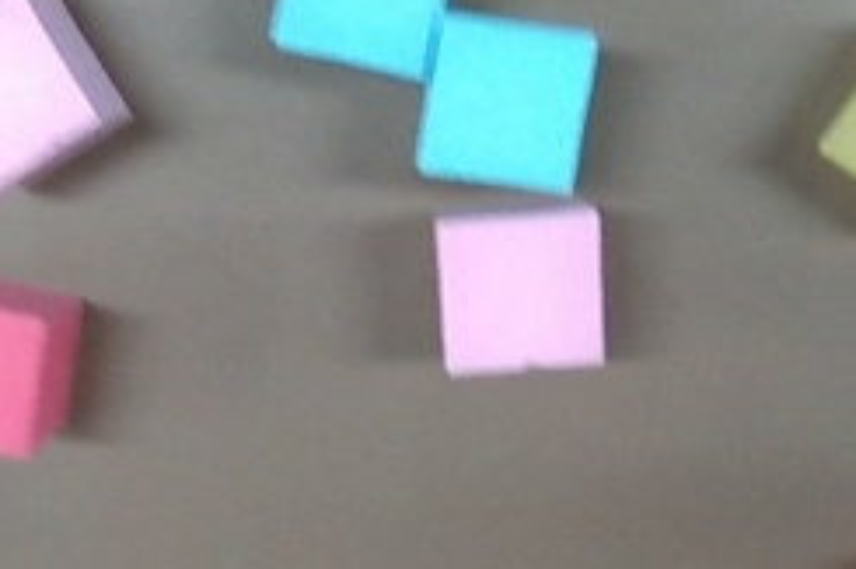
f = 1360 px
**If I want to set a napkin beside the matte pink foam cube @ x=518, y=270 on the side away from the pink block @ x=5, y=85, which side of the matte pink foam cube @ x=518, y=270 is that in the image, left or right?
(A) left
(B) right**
(B)

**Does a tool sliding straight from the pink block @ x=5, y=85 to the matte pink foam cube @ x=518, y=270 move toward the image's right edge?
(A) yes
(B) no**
(A)

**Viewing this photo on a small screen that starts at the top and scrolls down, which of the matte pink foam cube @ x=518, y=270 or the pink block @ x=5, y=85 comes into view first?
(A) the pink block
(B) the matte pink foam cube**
(A)

